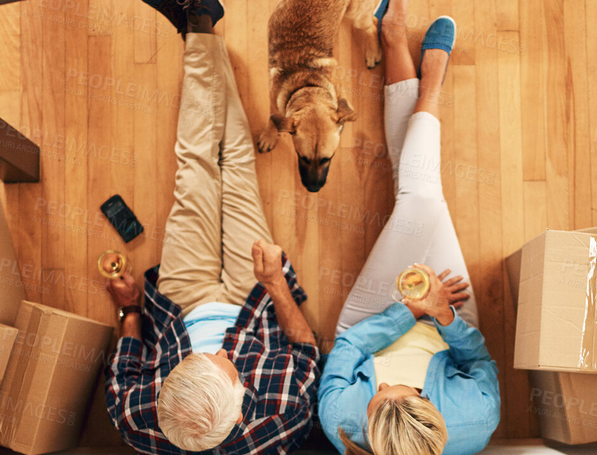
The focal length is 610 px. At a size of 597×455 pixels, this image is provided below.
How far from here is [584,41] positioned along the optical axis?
87.3 inches

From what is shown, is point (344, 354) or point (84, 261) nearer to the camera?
point (344, 354)

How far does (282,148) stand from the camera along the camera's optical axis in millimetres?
2259

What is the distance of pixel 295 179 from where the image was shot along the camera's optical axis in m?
2.26

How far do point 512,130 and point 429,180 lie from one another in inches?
16.9

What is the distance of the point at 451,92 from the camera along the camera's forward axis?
2229 mm

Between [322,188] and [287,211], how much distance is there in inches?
6.2

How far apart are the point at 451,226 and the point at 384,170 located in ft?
1.11

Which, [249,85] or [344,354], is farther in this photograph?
[249,85]

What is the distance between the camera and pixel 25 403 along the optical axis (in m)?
1.81

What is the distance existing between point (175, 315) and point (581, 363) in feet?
4.10

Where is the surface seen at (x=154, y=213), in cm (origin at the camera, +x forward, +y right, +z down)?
(228, -54, -5)

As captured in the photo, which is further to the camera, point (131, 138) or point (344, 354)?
point (131, 138)

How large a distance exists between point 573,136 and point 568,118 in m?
0.07

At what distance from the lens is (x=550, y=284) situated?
1.51 metres

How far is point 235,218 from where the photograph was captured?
7.07ft

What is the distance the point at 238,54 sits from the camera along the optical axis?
2288mm

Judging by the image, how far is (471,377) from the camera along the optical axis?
6.10 feet

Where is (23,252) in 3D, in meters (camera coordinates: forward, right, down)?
(2.30, -1.03, 0.09)

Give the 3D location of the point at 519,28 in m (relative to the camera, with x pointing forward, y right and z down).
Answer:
(2.23, 0.81, -0.73)

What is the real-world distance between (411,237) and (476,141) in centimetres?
49
